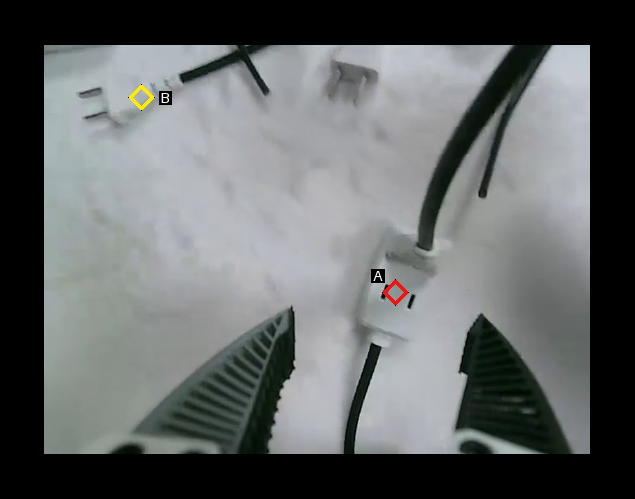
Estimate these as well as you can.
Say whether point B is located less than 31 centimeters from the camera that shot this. yes
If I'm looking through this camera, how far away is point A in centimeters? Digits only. 18.3
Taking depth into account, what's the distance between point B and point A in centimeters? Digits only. 16.1
